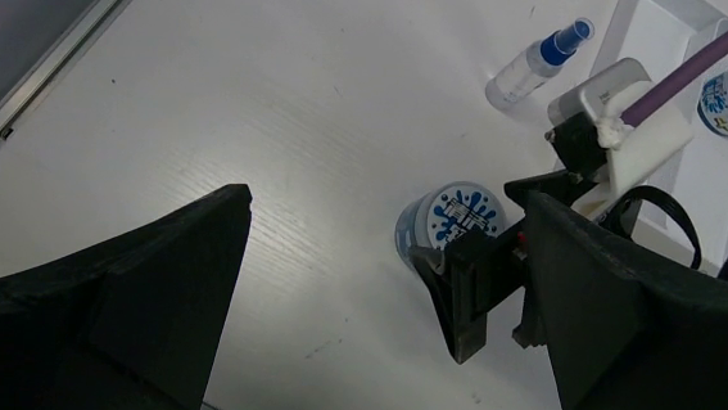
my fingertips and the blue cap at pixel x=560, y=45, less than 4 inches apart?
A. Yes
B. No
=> B.
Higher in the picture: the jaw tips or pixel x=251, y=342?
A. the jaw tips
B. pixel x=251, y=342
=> A.
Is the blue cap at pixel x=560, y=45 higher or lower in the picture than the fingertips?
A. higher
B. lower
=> A.
